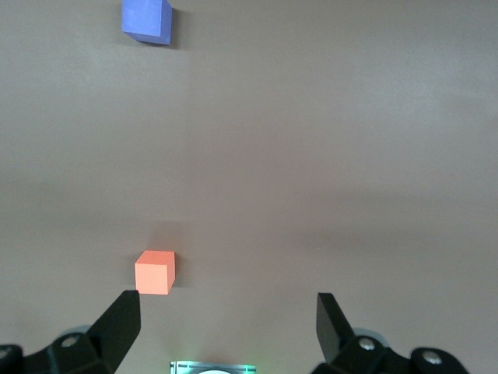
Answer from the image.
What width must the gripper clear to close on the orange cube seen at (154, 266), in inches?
About 2.9in across.
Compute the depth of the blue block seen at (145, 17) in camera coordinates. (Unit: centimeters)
It's about 45.6cm away.
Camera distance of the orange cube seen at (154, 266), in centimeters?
It's about 56.4cm away.
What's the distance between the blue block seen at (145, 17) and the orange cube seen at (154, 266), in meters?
My estimate is 0.423m.
